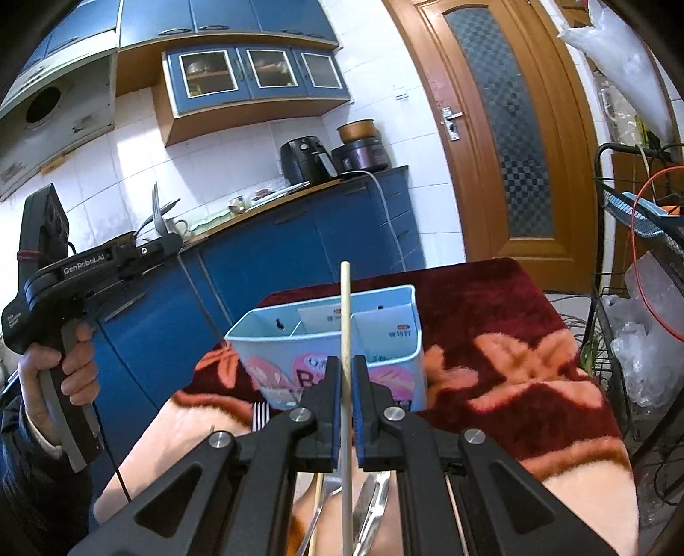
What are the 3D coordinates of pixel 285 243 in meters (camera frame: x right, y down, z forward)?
(-0.206, -0.195, 0.920)

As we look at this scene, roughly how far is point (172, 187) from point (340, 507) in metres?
1.354

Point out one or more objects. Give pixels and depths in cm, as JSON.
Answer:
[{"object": "chopstick", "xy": [345, 342], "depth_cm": 12.5}, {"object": "red cloth", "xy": [513, 342], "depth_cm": 25.2}, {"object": "blue compartmented holder", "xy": [324, 342], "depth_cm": 20.8}]

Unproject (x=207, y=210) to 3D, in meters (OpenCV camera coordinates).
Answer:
(-0.673, -0.432, 1.135)

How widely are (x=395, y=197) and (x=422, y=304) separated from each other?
45.24 inches

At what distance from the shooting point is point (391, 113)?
4.077ft

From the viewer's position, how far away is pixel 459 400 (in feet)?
0.776

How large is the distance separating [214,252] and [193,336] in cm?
26.7

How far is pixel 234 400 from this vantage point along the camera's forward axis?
0.314m

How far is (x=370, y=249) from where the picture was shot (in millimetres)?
1263

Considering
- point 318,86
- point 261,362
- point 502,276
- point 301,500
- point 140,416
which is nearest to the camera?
point 301,500

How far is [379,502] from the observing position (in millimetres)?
154

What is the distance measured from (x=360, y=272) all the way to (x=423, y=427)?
1165mm

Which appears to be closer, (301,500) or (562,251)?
(301,500)

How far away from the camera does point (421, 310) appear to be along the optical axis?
377 millimetres

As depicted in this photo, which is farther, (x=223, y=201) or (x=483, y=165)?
(x=223, y=201)

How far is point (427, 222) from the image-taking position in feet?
4.971

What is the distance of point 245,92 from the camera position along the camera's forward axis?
2.821 ft
